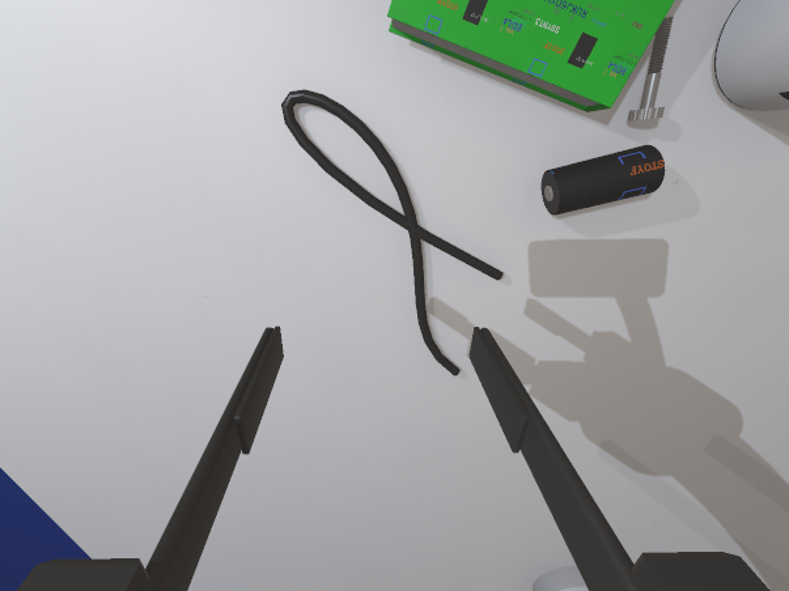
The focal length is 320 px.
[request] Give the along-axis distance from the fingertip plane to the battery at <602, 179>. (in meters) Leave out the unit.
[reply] 0.084
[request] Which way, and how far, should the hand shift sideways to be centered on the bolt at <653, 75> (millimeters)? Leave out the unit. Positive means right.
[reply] 142
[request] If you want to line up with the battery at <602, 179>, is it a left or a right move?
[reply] right
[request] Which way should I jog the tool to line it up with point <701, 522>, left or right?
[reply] right
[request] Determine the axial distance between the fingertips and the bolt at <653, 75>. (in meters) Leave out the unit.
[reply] 0.100
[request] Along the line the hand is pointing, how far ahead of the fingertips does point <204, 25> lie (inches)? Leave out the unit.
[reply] 5.3
